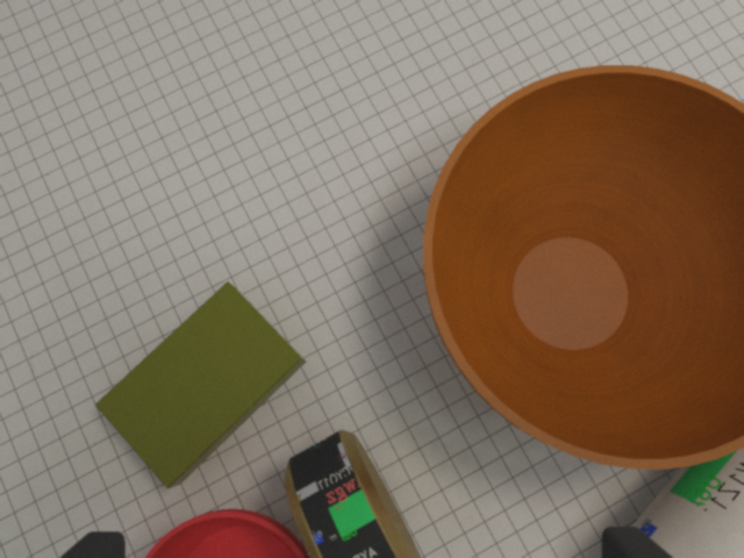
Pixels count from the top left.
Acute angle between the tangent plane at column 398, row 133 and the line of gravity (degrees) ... 90
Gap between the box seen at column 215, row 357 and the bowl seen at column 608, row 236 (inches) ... 3.1
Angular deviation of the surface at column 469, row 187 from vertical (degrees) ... 24
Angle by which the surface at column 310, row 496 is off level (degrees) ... 35
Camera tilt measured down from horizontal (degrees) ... 78
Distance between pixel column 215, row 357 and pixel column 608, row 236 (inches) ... 8.7
